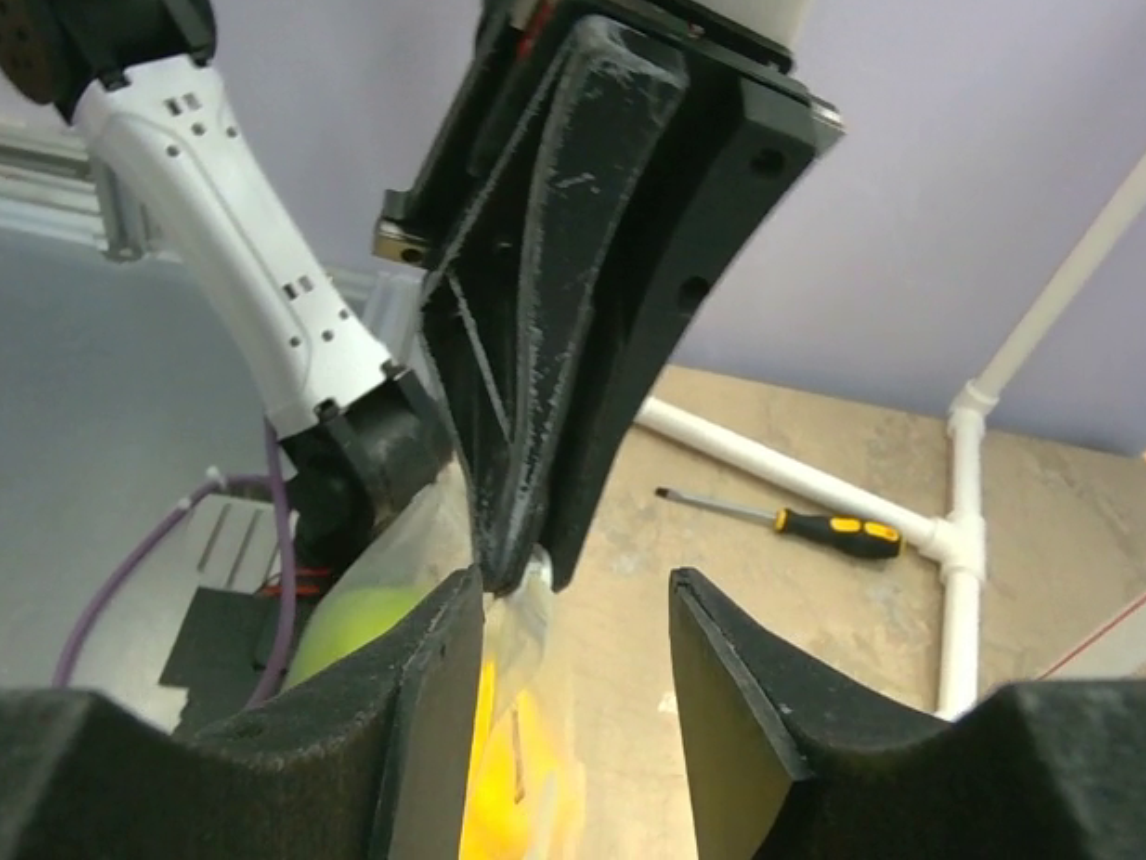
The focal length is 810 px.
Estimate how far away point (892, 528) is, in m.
0.651
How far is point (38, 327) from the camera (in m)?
0.616
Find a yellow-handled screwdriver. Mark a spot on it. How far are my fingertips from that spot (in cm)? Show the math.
Where the fingertips would meet: pixel (576, 568), depth ≈ 14.8 cm
Yellow-handled screwdriver: pixel (864, 539), depth ≈ 63.4 cm
Forward = object depth - fingertip depth = 63.4 - 14.8 = 48.6 cm
Right of the fingertips ≈ 22.0 cm
Down from the fingertips ≈ 6.4 cm
Straight-line distance = √(forward² + right² + down²) = √(48.6² + 22.0² + 6.4²) = 53.7 cm
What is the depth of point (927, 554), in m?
0.655
